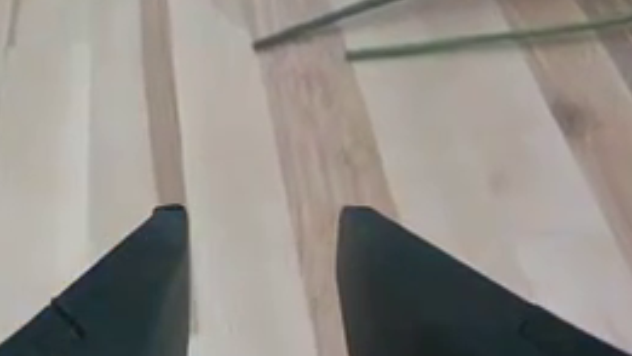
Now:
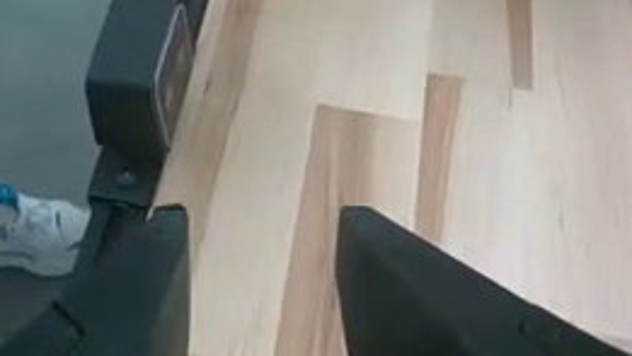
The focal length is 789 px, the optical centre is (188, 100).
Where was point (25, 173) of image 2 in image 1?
out of view
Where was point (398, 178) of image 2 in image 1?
out of view
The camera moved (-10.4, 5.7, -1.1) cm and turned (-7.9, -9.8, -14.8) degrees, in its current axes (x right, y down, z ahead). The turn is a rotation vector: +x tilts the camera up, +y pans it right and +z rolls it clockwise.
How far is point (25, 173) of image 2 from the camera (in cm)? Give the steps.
In image 1: out of view, so can't triangulate
Depth by eye ~ 124.5 cm
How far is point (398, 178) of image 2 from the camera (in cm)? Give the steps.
In image 1: out of view, so can't triangulate
Depth by eye ~ 30.4 cm
